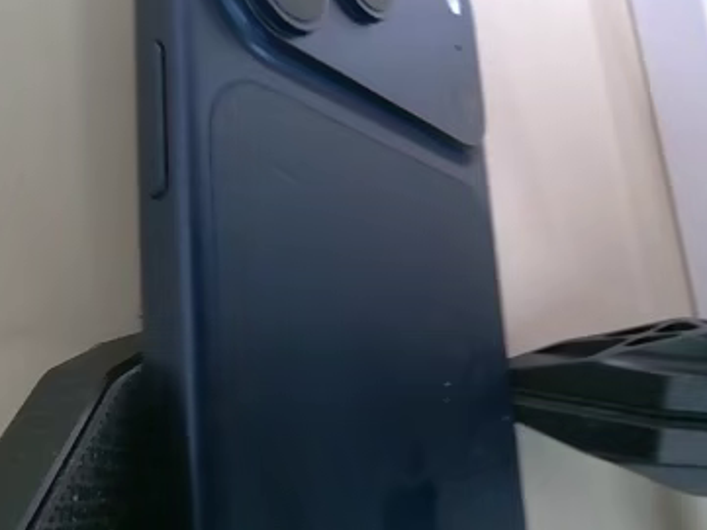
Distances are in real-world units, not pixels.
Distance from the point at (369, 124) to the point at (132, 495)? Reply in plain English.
The Euclidean distance from the point at (132, 495) to the point at (369, 124) measures 6.4 centimetres.
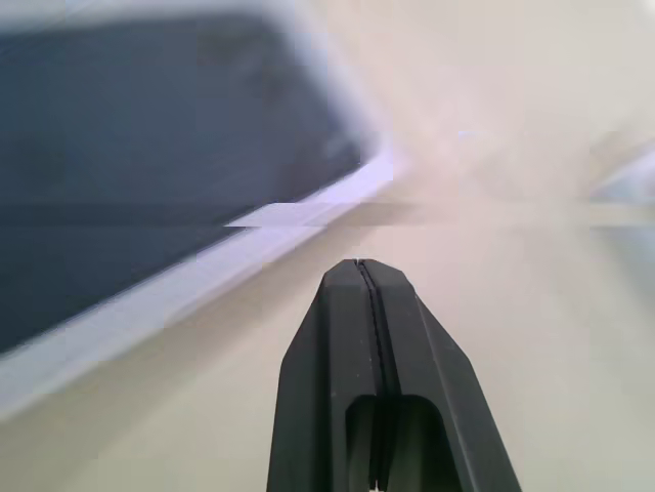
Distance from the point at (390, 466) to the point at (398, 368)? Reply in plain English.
The Euclidean distance from the point at (398, 368) to the point at (390, 466) measures 1.7 centimetres.
